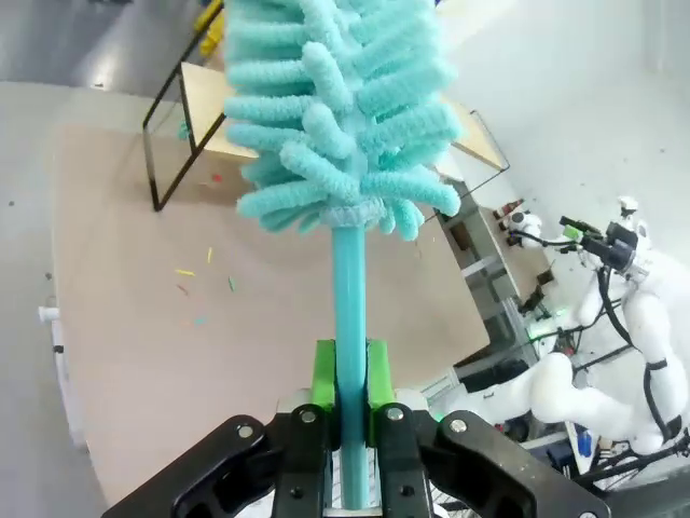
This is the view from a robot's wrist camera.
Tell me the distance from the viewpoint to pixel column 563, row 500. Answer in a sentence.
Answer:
The camera is 7.0 centimeters from pixel column 563, row 500.
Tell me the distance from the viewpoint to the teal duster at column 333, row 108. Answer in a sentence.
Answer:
The camera is 9.6 centimeters from the teal duster at column 333, row 108.
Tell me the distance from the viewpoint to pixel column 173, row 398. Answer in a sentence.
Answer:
The camera is 49.0 centimeters from pixel column 173, row 398.
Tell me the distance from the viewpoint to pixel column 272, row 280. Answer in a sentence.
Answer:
The camera is 71.8 centimeters from pixel column 272, row 280.
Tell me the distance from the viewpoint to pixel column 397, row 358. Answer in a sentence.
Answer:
The camera is 86.9 centimeters from pixel column 397, row 358.
